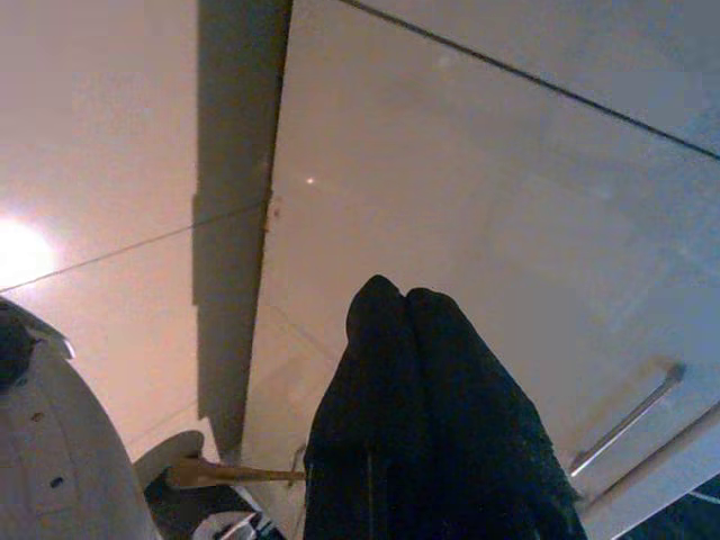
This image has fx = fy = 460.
The spot at pixel x=663, y=367 is how far from the camera?
Options: 1135 mm | 489 mm | 745 mm
Answer: 489 mm
Can you estimate how far the spot at pixel x=170, y=260 is from the spot at pixel x=201, y=143?
Options: 64 mm | 230 mm | 121 mm
Answer: 230 mm
Checking: how far is the spot at pixel x=452, y=426 from my camera right now?
Options: 101 mm | 62 mm
Answer: 62 mm
Say how much deeper the spot at pixel x=281, y=218 sits than the spot at pixel x=700, y=419.
Options: 269 mm | 606 mm | 404 mm | 179 mm
Answer: 404 mm
So how far away from us is the spot at pixel x=170, y=260 in this picture?
Options: 391 mm | 834 mm
Answer: 834 mm
How far into the scene is the spot at pixel x=201, y=143, counting from the camera?
Options: 736 mm | 381 mm
Answer: 736 mm
The spot at pixel x=603, y=425 — depth?
Options: 560 mm | 260 mm
Answer: 560 mm
